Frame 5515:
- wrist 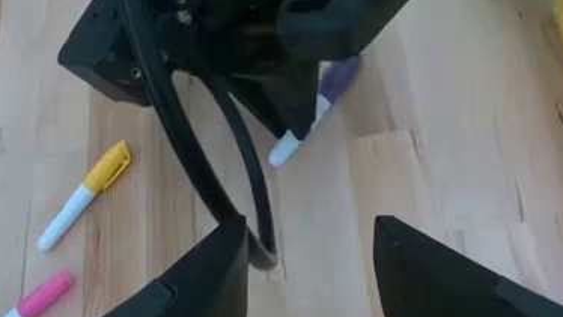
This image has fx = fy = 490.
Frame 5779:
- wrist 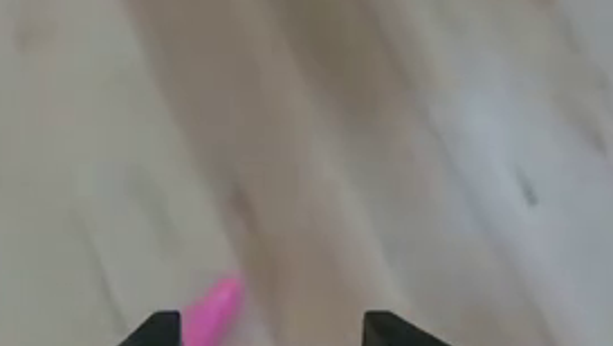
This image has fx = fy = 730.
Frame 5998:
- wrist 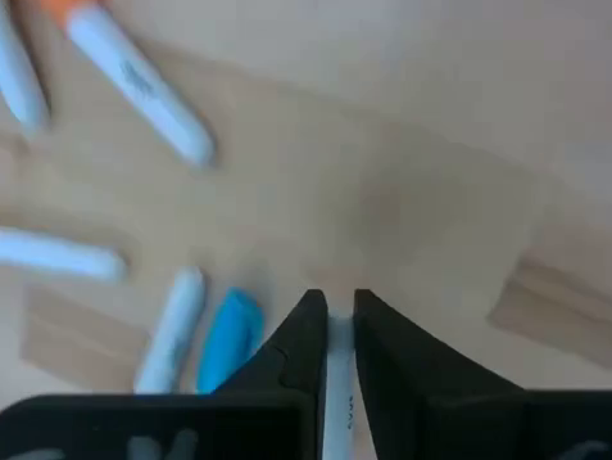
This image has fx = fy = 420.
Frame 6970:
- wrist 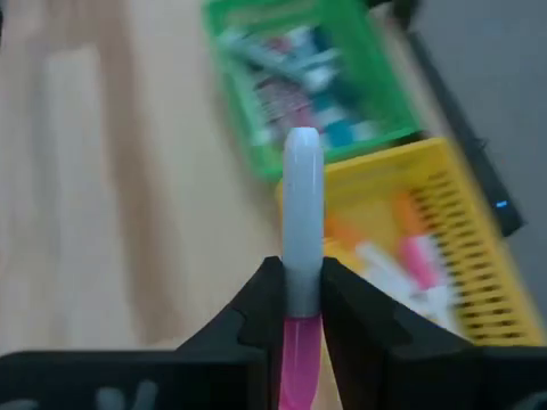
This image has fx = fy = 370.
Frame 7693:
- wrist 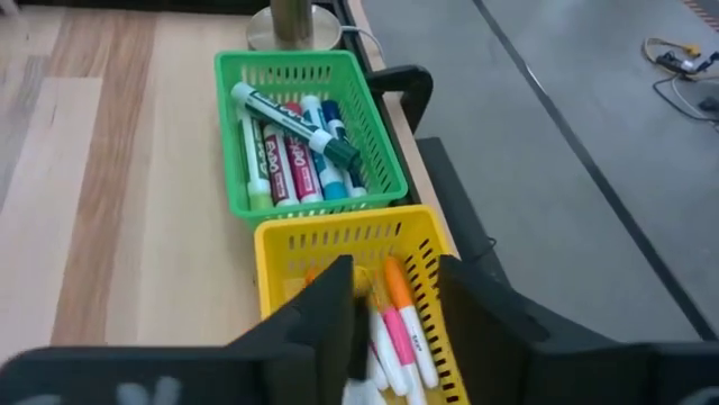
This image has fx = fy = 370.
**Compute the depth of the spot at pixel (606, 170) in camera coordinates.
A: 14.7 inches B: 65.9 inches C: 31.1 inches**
B

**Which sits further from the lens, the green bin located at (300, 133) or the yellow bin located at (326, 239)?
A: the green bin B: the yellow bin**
A

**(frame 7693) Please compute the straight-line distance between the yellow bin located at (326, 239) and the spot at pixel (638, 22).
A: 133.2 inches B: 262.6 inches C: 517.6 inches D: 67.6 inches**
A

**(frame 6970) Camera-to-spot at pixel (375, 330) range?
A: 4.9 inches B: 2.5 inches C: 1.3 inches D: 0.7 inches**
B

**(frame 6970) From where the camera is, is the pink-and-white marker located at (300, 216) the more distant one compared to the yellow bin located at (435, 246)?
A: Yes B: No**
B

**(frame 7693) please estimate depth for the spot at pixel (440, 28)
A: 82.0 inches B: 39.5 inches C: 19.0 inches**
A

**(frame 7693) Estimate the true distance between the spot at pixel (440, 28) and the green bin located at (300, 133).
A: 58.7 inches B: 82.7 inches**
B

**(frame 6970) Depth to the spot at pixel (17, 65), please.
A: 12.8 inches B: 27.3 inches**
A

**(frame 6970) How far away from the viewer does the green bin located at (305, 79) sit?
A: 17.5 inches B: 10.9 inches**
B

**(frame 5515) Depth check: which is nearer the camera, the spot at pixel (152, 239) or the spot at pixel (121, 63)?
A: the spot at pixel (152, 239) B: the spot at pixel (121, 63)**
B

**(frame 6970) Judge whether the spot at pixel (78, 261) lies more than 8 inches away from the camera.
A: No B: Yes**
B

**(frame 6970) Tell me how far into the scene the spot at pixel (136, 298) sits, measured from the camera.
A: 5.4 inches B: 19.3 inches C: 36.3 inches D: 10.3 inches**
D

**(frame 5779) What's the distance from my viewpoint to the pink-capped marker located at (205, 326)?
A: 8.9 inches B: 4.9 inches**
A

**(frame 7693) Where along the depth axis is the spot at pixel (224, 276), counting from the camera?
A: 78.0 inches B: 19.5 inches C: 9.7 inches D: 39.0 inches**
C

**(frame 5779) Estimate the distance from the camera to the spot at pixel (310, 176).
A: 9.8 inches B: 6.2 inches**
A

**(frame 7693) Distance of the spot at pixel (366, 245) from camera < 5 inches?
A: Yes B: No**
B

